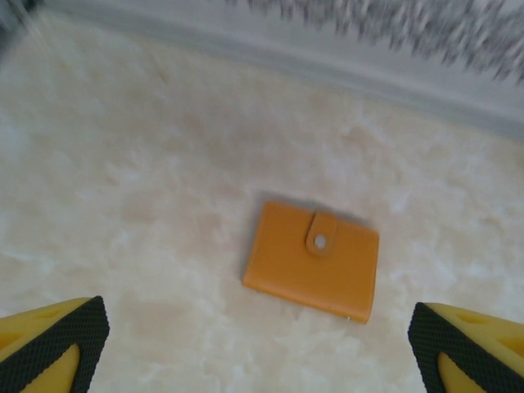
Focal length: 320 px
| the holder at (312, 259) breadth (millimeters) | 103 |
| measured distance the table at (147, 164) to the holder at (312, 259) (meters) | 0.168 |
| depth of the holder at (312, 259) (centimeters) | 26.1 |
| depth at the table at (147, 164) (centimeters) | 29.3 |
